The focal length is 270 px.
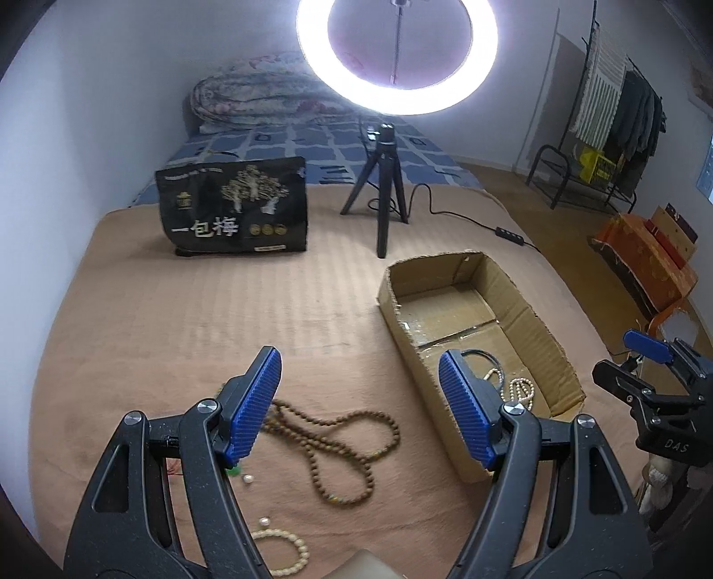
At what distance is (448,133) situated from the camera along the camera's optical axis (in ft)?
5.31

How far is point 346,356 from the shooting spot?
30.8cm

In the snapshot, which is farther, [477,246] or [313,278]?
[477,246]

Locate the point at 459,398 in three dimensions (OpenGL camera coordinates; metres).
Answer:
(0.037, -0.043, -0.089)

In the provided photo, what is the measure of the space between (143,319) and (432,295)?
0.42m

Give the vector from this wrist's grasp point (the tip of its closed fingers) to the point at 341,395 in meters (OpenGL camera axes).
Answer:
(-0.017, -0.086, -0.145)

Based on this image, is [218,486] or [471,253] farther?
[471,253]

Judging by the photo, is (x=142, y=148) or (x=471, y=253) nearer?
(x=471, y=253)

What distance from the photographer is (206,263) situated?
1.262 feet

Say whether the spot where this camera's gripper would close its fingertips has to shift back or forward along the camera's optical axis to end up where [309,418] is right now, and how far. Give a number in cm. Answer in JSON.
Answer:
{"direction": "forward", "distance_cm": 11.0}

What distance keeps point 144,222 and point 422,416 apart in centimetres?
60.6

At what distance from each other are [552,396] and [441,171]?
68.8 cm

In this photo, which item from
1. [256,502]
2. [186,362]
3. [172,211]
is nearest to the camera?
[256,502]

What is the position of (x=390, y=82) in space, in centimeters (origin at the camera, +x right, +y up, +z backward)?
(4.4, 26.8, -29.8)

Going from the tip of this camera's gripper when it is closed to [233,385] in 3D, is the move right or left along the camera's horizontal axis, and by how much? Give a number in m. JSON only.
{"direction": "left", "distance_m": 0.044}

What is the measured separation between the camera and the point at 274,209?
373 mm

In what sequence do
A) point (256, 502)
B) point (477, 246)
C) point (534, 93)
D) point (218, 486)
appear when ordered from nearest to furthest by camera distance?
point (218, 486), point (256, 502), point (477, 246), point (534, 93)

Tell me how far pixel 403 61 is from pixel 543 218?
5.119 ft

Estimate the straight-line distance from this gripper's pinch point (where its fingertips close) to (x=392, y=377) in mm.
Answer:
184

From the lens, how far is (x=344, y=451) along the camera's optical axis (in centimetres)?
22.9

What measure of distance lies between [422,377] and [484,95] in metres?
1.95

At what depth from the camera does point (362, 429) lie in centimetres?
25.0

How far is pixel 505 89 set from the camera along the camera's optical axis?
1.37m

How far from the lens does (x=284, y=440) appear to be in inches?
9.17

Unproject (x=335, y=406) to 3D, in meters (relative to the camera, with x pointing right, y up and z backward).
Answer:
(-0.023, -0.130, -0.265)

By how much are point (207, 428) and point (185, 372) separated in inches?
10.24

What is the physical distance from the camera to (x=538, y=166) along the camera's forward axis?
184.6 cm
